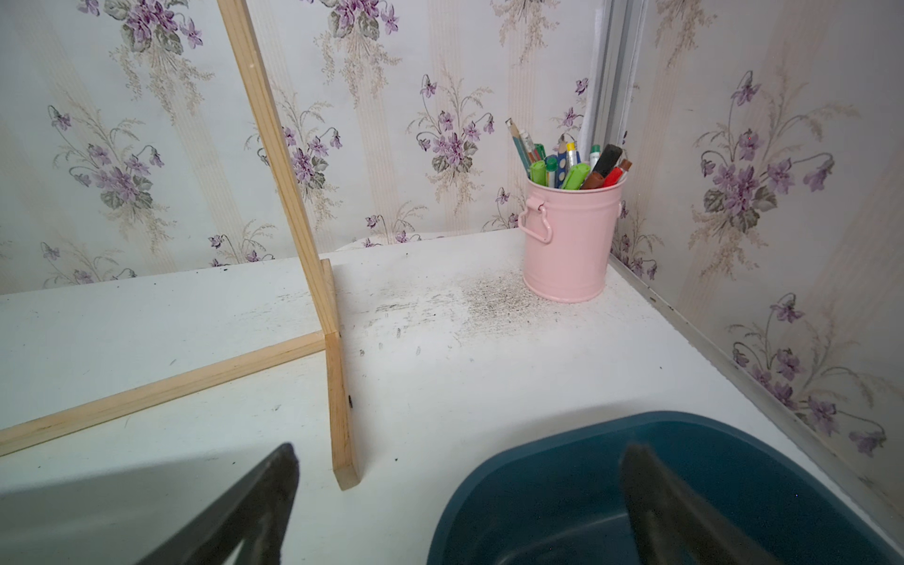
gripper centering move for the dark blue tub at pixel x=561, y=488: Right: 2 in, down: 3 in
